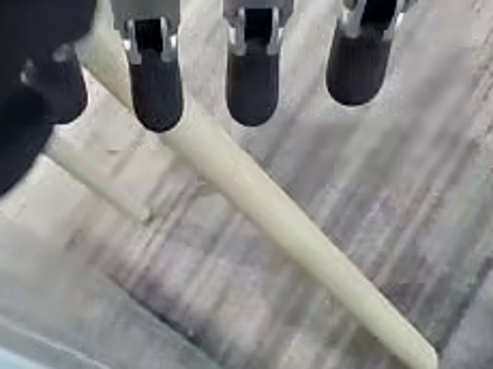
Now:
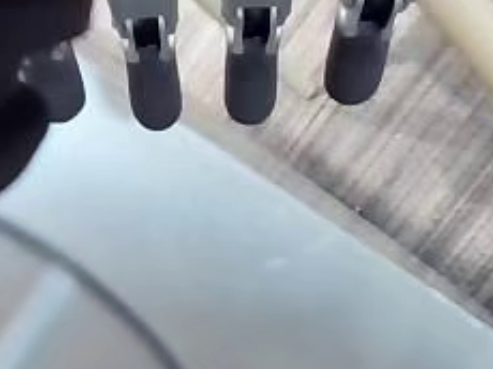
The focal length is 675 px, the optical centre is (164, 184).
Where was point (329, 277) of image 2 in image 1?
out of view
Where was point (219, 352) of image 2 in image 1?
out of view
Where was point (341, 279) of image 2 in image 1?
out of view
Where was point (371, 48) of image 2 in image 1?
on the gripper
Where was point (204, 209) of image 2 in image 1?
out of view
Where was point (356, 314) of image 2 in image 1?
out of view
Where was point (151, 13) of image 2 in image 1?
on the gripper
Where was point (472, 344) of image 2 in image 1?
out of view
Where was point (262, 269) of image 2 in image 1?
out of view
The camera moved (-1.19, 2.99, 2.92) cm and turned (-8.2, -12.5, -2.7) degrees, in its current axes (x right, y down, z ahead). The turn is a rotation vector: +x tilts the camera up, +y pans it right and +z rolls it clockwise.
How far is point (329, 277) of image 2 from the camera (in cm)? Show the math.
Match in image 1: out of view, so can't triangulate
Estimated depth ~ 20.5 cm
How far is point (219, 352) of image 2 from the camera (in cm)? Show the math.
Match in image 1: out of view, so can't triangulate
Estimated depth ~ 20.0 cm
